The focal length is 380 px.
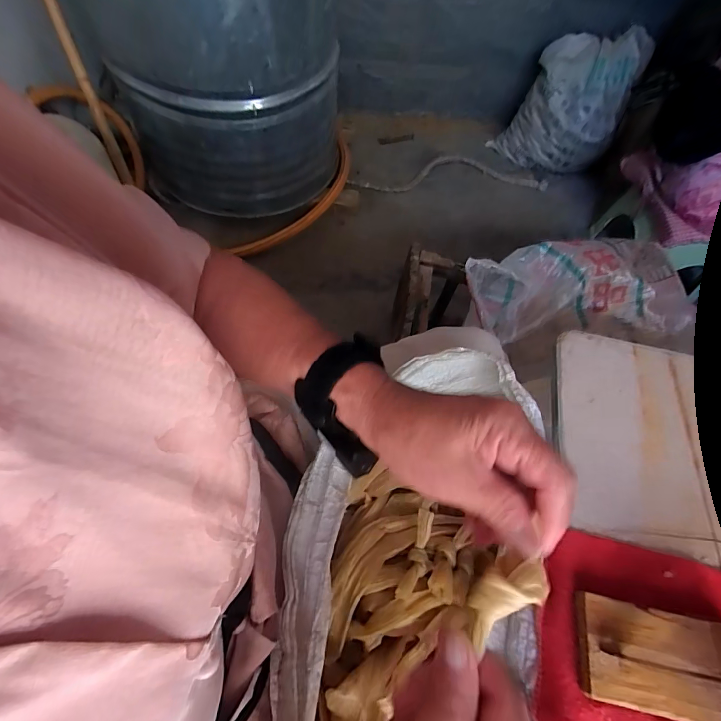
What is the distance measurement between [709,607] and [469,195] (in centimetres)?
123.9

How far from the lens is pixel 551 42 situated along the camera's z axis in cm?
120.3

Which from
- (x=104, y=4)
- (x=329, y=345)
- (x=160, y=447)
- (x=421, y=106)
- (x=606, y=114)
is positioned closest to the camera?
(x=160, y=447)

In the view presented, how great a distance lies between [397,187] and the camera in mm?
1219

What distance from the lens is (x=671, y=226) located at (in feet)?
2.911

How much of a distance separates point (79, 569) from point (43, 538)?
0.019 metres

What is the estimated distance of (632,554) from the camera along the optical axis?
0.996 ft

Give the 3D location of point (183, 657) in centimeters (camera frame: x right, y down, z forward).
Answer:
(-7.2, 12.0, 15.6)

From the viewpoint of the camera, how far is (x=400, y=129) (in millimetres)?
1387

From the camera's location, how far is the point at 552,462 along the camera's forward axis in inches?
7.48

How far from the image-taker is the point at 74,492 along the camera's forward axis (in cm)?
13.6

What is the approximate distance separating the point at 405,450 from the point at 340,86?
154.5 cm

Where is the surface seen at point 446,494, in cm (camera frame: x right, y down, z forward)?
(4.6, 7.2, 20.7)

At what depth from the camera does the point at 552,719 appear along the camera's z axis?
0.840 ft

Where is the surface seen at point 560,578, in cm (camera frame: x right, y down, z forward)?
(15.1, 16.5, 29.2)

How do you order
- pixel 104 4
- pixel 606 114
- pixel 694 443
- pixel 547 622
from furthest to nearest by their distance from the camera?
pixel 606 114 > pixel 104 4 > pixel 694 443 > pixel 547 622

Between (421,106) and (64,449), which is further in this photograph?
(421,106)

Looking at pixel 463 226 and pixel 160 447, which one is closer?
pixel 160 447

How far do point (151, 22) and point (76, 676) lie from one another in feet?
3.126

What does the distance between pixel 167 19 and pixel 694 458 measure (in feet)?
3.294

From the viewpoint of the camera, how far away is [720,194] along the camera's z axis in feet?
2.531

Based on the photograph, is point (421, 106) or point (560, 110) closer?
point (560, 110)

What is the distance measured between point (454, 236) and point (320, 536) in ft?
3.678
